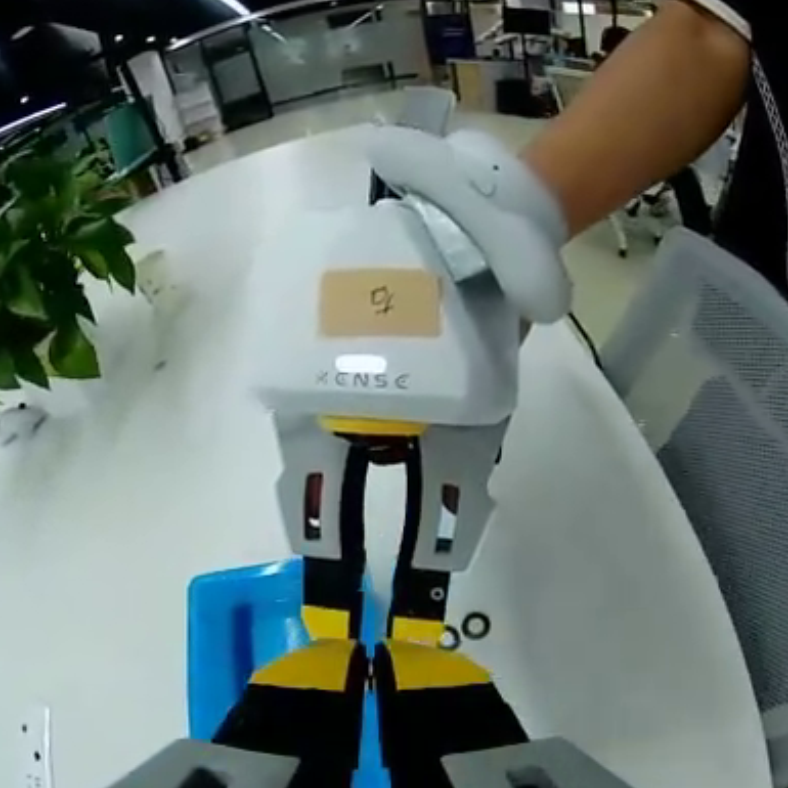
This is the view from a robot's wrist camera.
Operator: left or right: which way does the tan sticker go to reach the blue container at pixel (x=246, y=613)?
Robot: Left.
Operator: quick one: in the image, would the tan sticker go down or up to get to the blue container at pixel (x=246, y=613)?
Robot: Down.
Operator: Seen from the camera, does the tan sticker have to move closer or farther to get over to the blue container at pixel (x=246, y=613)?
Robot: Farther.
